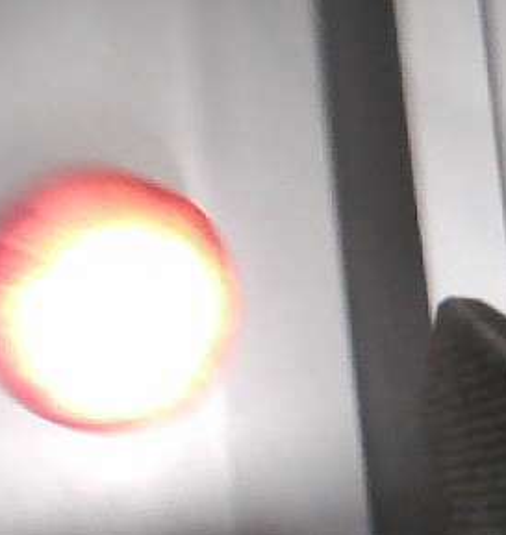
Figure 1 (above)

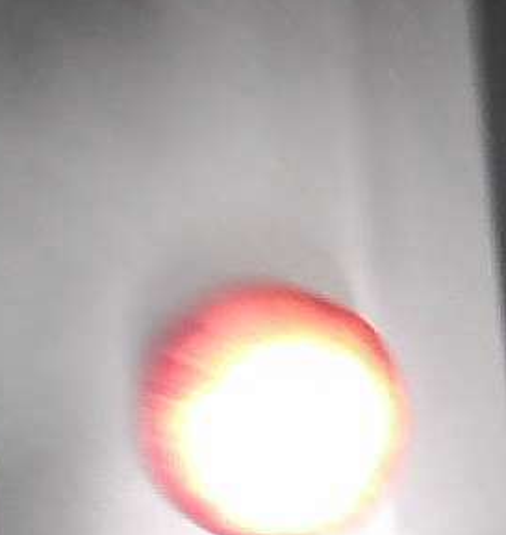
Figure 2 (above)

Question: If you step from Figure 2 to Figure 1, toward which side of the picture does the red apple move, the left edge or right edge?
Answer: Left edge.

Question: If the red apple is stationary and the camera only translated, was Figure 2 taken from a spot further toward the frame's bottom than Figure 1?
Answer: No.

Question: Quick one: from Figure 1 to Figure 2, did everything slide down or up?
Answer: Down.

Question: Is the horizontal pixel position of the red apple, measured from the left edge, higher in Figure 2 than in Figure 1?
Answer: Yes.

